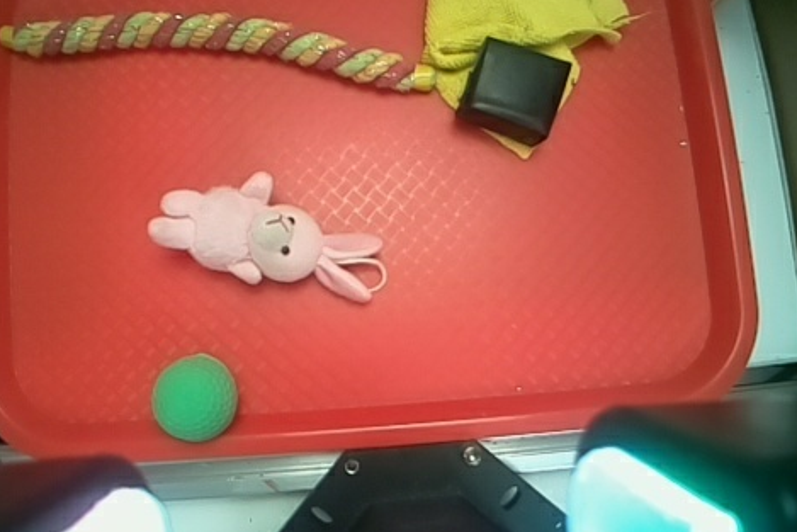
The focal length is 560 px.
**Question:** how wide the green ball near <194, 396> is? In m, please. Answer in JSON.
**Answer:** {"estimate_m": 0.040}

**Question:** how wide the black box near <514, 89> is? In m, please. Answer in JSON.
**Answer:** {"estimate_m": 0.047}

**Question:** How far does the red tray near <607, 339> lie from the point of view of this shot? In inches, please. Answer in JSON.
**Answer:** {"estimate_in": 11.6}

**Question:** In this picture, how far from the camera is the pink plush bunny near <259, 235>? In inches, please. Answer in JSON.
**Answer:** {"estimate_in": 10.4}

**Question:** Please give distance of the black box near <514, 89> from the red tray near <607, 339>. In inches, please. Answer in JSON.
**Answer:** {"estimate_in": 5.4}

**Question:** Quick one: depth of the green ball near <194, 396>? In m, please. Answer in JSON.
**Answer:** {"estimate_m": 0.263}

